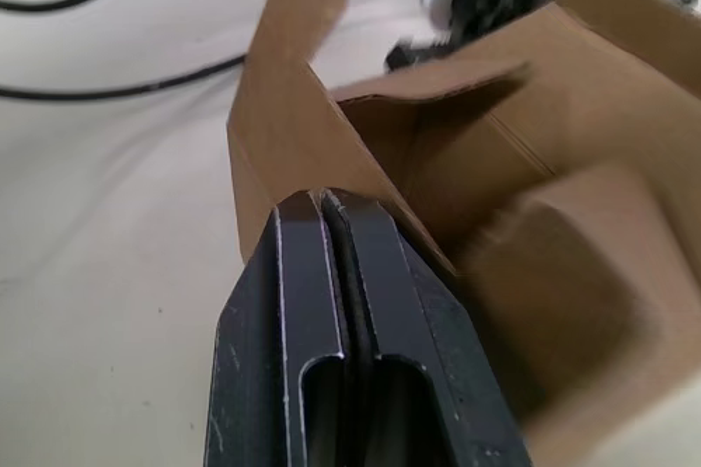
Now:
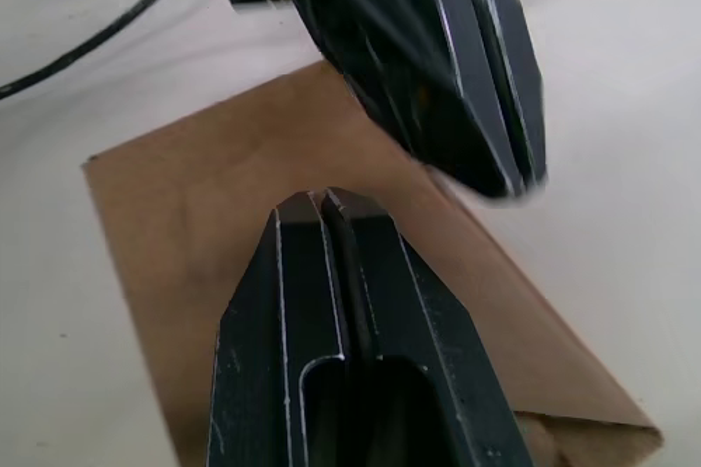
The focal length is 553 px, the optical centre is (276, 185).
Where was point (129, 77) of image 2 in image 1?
[211, 86]
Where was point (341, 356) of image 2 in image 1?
on the gripper
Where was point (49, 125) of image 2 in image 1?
[139, 127]
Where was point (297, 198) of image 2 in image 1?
on the gripper
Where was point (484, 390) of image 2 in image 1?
on the gripper
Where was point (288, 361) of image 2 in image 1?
on the gripper
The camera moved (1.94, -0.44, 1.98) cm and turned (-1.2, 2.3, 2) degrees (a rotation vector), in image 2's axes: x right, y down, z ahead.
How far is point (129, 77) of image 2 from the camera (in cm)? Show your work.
Match in image 1: (211, 86)
Lens distortion: small
Corrected for the turn = (211, 86) rotated by (1.2, -2.3, -2) degrees = (184, 76)
Shift in x = 184 - 129 = 55 px
Pixels from centre = 184 - 276 = -92 px
Depth = (focal length · move right - pixels from centre · move ahead) / shift = (553 · 1.94 - (-92) · 1.98) / 55 = (1072.82 - (-182.16)) / 55 = 1254.98 / 55 = 22.8 cm
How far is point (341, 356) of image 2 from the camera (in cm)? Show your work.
Match in image 1: it moves with the camera, so can't triangulate
Depth ≈ 6.1 cm
